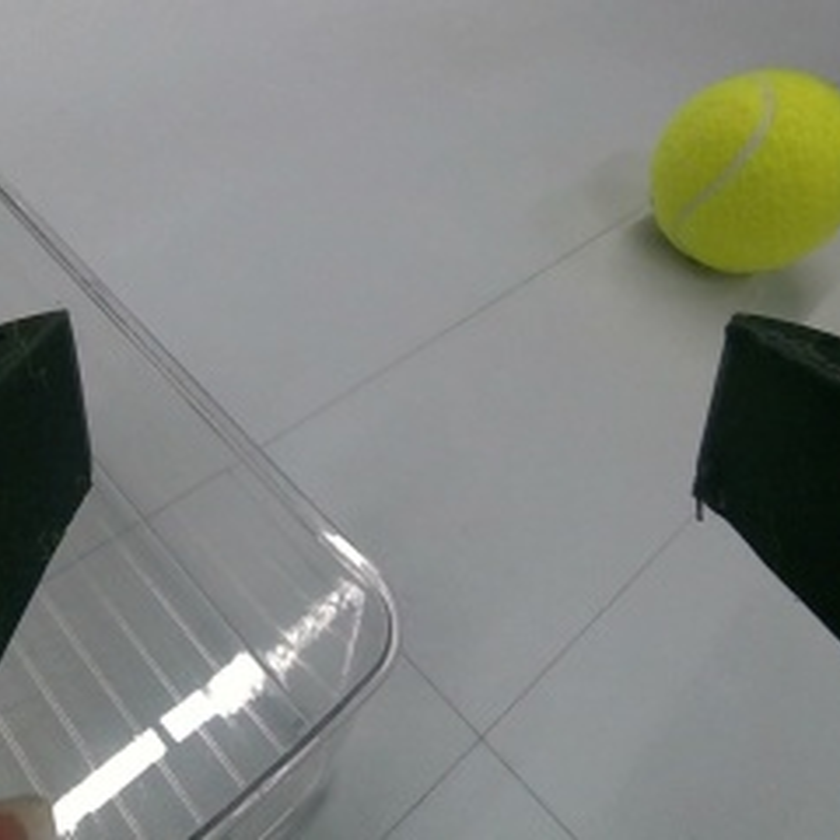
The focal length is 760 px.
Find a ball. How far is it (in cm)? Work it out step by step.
Position in the image: (761, 169)
Endpoints: (687, 99), (828, 240)
Size in the image = √((828 - 687)² + (240 - 99)²) = 199 px
Actual size ≈ 6.6 cm
Depth = focal length × actual size / size in the image = 760 × 6.6 / 199 = 25.2 cm
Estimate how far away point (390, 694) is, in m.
0.170
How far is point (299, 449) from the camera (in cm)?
20.8
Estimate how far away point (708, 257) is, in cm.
26.5
